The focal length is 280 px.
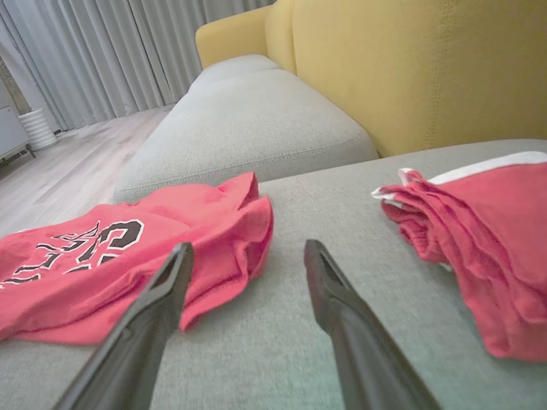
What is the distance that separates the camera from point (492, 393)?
0.128 metres

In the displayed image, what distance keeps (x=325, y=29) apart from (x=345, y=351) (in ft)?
3.239

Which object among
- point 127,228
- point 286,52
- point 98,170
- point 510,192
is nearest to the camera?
point 510,192

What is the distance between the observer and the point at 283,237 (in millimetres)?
243

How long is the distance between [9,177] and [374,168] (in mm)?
2786

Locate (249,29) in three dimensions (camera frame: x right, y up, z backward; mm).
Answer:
(-206, 1455, -2418)

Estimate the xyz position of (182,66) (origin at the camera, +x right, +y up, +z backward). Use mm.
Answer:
(-1031, 1568, -3201)

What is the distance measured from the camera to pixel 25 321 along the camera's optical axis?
0.588 feet

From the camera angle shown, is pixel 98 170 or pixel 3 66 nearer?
pixel 98 170

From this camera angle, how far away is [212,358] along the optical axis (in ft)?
0.510

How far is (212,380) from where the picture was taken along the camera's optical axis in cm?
14.5

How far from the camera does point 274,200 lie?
1.031ft

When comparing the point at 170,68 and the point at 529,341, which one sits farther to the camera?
the point at 170,68

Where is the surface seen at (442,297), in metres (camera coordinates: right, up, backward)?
(0.102, -0.056, -0.174)

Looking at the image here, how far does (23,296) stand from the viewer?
0.631 ft

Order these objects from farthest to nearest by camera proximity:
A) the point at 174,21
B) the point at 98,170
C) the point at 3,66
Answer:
the point at 174,21, the point at 3,66, the point at 98,170

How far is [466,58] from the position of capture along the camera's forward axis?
0.429 m

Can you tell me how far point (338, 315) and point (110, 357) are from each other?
58mm

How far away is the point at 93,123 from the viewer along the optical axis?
333.3 cm

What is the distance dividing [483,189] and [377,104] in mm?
444

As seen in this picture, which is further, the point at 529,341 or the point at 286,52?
the point at 286,52

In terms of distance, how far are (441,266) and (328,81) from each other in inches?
32.72
